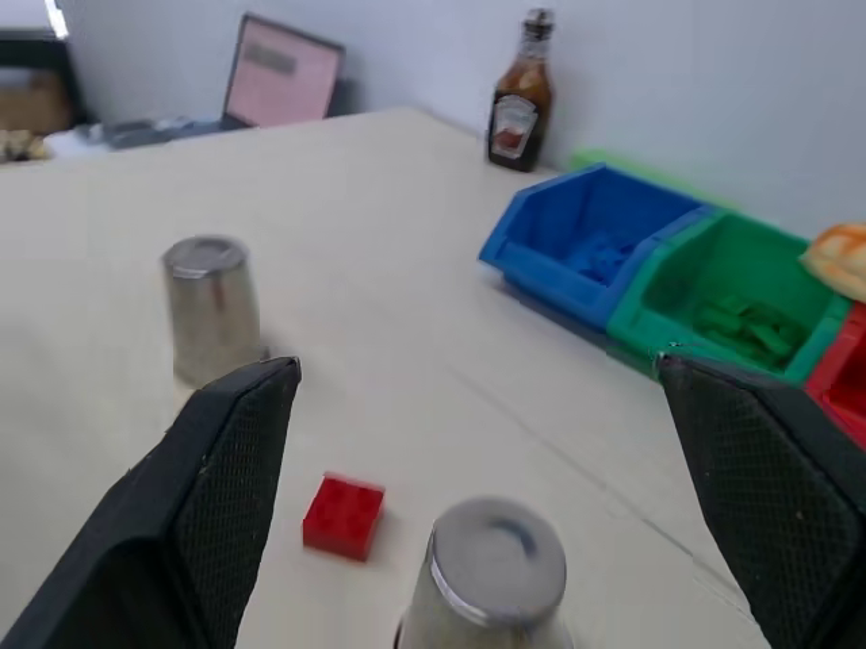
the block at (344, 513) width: 1.3 inches
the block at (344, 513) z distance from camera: 10.0 inches
